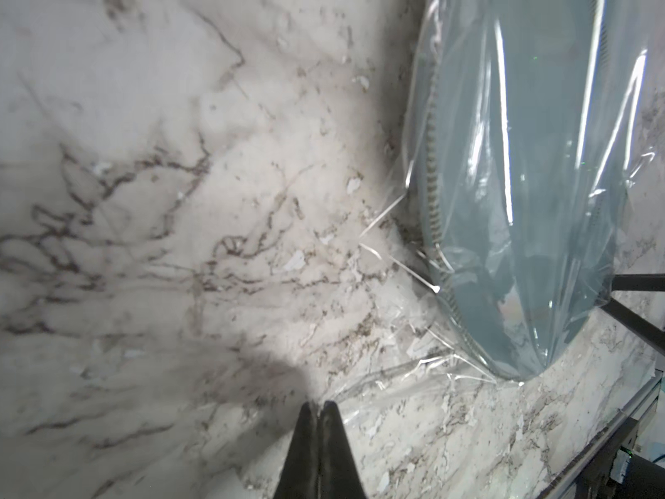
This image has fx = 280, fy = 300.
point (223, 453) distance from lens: 8.4 centimetres.
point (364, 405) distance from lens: 11.6 centimetres.
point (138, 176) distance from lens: 6.4 centimetres.
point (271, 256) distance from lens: 8.6 centimetres.
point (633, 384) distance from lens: 41.9 centimetres.
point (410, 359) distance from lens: 13.0 centimetres.
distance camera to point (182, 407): 7.6 centimetres.
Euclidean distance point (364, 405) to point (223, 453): 5.7 centimetres.
